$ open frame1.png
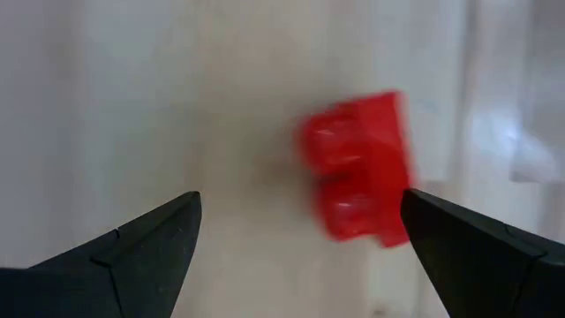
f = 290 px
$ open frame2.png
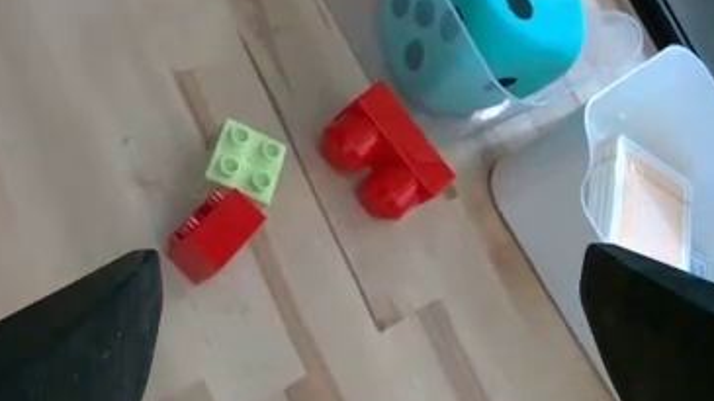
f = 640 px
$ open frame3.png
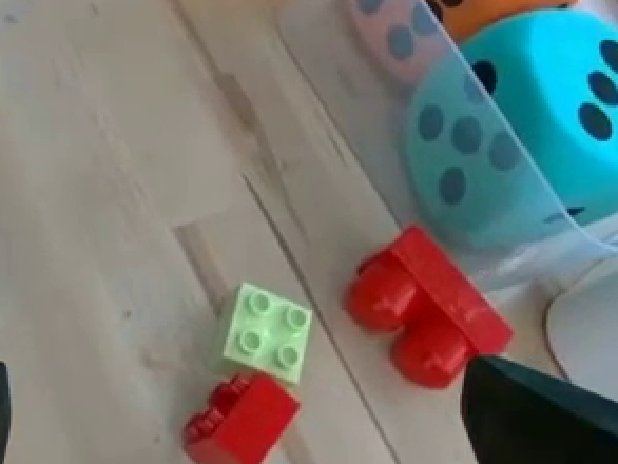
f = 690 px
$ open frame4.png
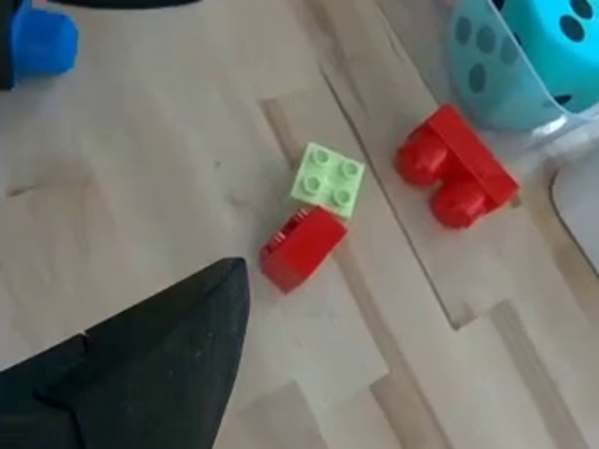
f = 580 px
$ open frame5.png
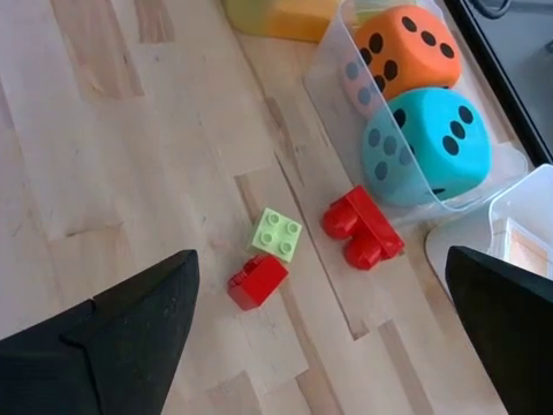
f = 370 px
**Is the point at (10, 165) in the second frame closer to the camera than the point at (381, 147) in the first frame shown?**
no

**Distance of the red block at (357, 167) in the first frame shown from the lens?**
0.119 m

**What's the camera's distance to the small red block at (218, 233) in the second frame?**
0.256 m

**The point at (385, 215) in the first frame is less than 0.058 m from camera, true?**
no

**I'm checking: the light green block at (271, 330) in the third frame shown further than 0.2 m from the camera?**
yes

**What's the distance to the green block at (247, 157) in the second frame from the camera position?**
0.285 m

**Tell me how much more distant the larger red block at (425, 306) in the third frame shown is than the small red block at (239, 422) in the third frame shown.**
0.068 m

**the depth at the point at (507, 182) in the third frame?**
0.287 m

